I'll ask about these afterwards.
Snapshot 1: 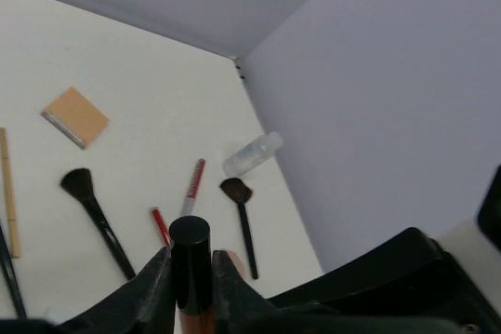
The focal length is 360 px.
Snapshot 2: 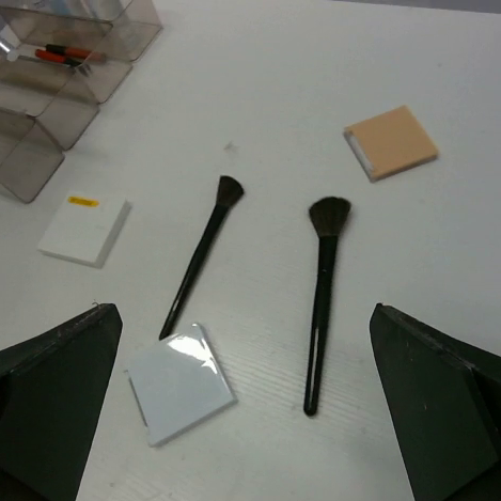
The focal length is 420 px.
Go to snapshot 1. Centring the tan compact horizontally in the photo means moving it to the right.
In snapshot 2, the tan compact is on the right.
